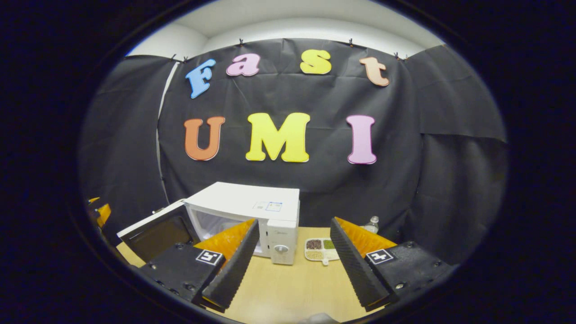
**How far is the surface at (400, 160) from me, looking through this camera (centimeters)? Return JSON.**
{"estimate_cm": 71.4}

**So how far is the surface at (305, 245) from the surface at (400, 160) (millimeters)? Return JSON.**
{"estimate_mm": 777}

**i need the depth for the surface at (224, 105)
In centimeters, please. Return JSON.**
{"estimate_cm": 73.2}

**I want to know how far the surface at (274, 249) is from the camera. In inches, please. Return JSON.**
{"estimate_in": 14.8}

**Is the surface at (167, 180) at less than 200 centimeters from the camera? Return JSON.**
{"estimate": true}

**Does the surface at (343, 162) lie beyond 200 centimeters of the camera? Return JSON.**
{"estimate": false}

